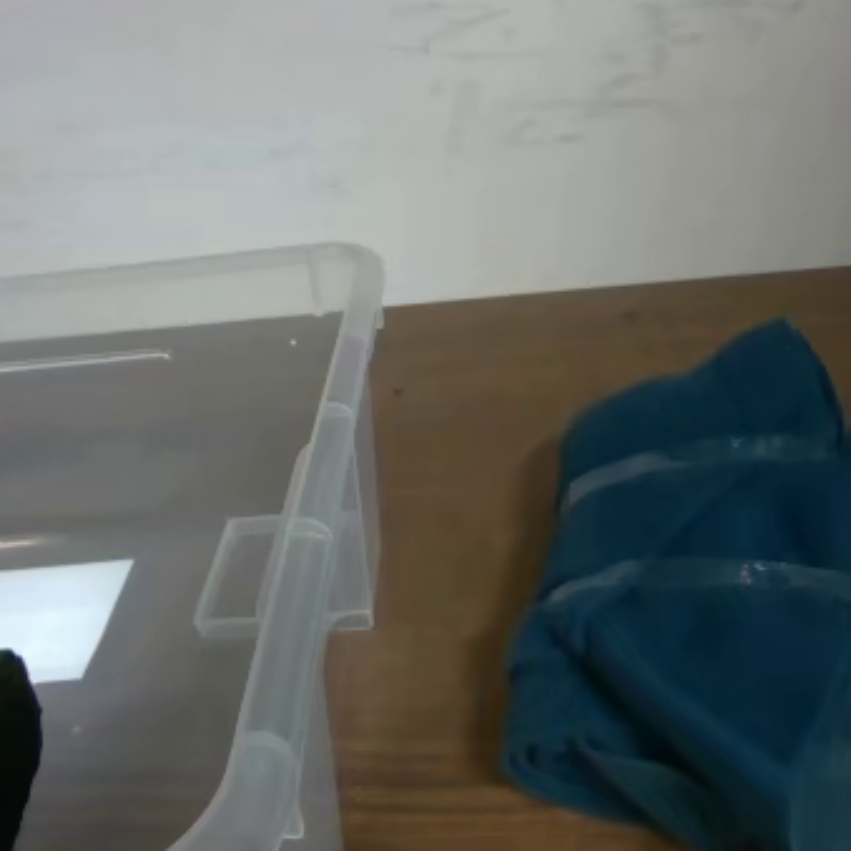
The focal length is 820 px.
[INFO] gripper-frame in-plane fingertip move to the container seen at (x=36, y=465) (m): left by 0.187, down by 0.121
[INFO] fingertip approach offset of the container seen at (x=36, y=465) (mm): 268
